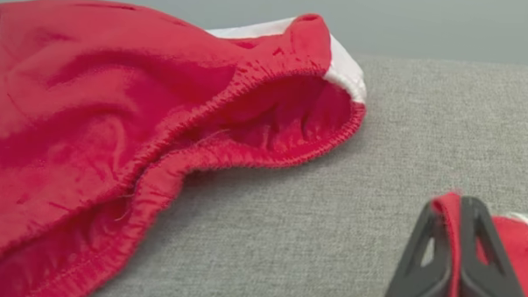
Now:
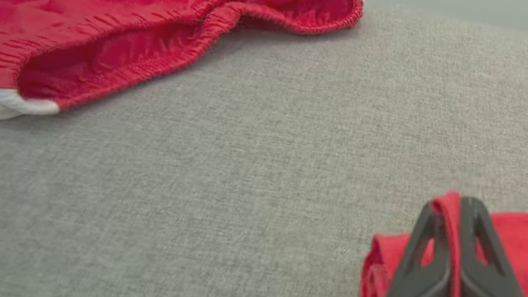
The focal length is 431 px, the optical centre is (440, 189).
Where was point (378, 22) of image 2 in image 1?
[388, 111]
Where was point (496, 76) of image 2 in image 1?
out of view
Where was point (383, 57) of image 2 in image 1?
[402, 181]
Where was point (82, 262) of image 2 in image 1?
out of view
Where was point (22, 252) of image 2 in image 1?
out of view
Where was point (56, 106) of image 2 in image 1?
out of view
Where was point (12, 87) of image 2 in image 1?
out of view
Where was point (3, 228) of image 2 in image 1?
out of view
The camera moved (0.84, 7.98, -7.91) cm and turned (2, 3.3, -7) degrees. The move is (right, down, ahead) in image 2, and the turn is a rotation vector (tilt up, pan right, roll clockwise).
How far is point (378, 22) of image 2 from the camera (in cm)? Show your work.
Match in image 1: (388, 111)
Lens distortion: small
With the camera's turn undone = (388, 111) rotated by (-2, -3.3, 7) degrees = (372, 119)
Disparity in y = 119 - 22 = 97 px
Pixels from centre = 119 - 189 = -70 px
Depth = (focal length * move down - pixels from centre * move ahead) / disparity = (431 * 7.98 - (-70) * (-7.91)) / 97 = (3439.38 - 553.7) / 97 = 2885.68 / 97 = 29.7 cm
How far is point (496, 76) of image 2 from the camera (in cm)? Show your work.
Match in image 1: out of view, so can't triangulate
Depth by eye: about 27.1 cm
